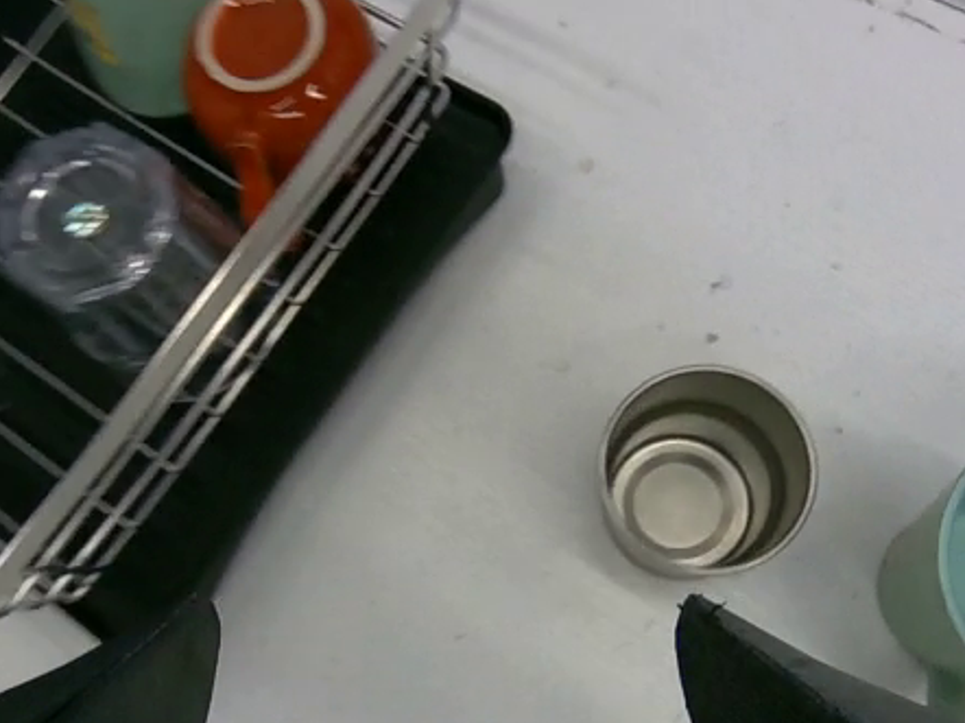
If the green mug located at (x=134, y=3) were removed, would the number of items to the left of the gripper, from the camera's view, go down? Answer in JSON.
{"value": "yes"}
Suppose a fan blew on the green mug located at (x=134, y=3) from the side that faces away from the centre of the picture. Which way would it get pushed, right or left? Answer in JSON.
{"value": "right"}
